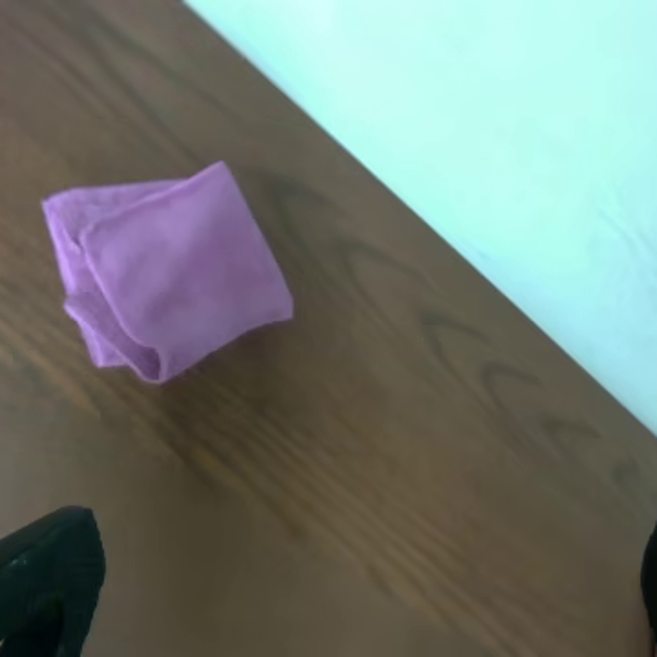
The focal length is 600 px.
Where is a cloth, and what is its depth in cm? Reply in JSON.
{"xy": [174, 283], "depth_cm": 41.6}
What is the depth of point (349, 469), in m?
0.50
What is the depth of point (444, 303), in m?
0.62
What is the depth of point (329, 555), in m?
0.47
